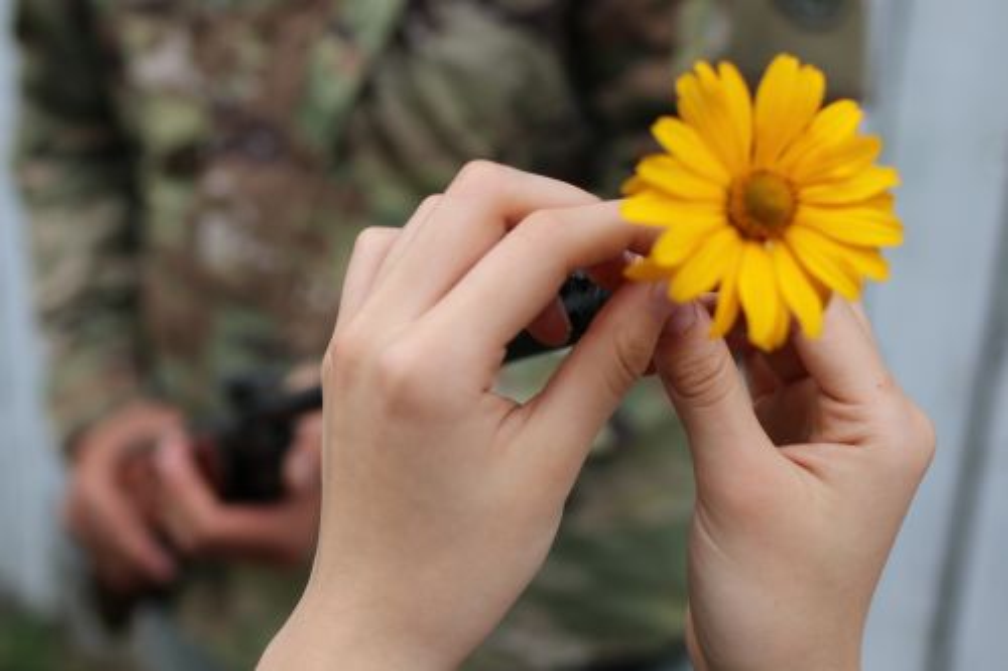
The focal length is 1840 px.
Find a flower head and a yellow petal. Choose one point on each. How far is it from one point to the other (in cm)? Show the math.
Flower head: at (765, 200), depth ~ 43.1 cm
Yellow petal: at (785, 105), depth ~ 43.4 cm
Gap in the image plane ~ 2.3 cm
Depth gap = 43.4 - 43.1 = 0.3 cm
Distance = sqrt(gap in the image plane**2 + depth gap**2) = sqrt(2.3**2 + 0.3**2) = 2.3 cm
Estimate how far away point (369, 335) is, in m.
0.453
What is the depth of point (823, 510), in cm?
46.5
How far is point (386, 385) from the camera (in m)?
0.444
